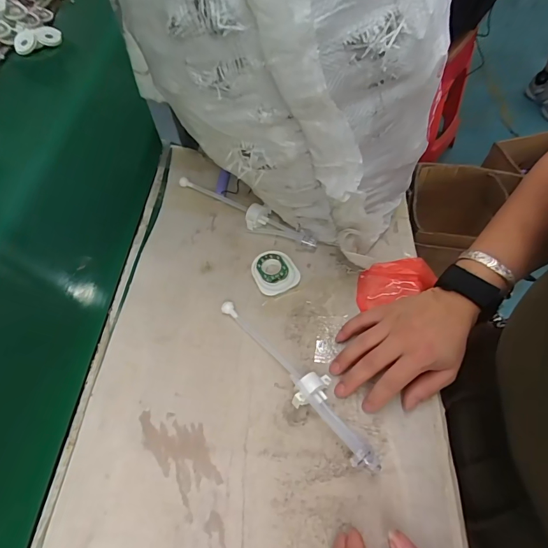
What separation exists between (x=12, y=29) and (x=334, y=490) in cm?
103.9

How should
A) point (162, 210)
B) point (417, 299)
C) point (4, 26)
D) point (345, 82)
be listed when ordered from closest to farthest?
point (345, 82) < point (417, 299) < point (162, 210) < point (4, 26)

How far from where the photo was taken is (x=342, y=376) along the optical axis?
0.37 meters

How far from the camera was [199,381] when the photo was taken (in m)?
0.39

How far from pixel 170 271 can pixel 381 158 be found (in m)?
0.27

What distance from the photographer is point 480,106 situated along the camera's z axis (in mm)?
1557

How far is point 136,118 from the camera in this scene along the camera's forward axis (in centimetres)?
91.7

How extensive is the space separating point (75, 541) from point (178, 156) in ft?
1.50

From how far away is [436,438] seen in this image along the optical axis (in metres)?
0.34

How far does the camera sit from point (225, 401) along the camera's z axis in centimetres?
37.5

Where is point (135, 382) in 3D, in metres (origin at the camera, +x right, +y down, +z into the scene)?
(-0.138, 0.108, 0.385)

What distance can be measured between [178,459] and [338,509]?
145 mm

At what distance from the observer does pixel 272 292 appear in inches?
16.98

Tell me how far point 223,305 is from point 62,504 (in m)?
0.22

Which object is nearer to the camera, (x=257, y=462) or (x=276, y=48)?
(x=276, y=48)

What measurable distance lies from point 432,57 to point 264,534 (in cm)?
41.8

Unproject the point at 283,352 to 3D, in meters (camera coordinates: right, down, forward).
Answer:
(0.010, 0.080, 0.398)

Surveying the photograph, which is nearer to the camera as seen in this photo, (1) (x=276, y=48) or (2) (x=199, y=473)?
(1) (x=276, y=48)

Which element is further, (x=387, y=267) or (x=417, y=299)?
(x=387, y=267)

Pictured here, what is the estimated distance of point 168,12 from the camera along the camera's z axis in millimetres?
279

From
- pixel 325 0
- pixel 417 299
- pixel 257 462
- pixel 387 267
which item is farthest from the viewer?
pixel 387 267

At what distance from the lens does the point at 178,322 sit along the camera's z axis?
16.92 inches

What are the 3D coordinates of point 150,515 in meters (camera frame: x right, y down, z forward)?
(-0.104, 0.204, 0.327)
